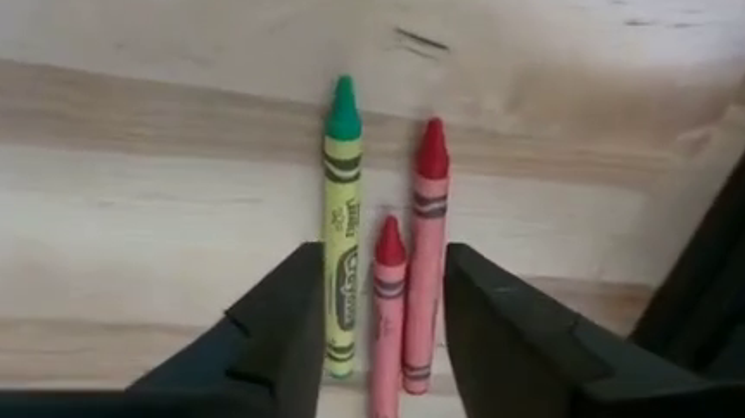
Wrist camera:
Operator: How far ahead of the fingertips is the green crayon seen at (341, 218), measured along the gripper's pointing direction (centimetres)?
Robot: ~3.1 centimetres
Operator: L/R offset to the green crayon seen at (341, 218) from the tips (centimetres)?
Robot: Left 1.1 centimetres
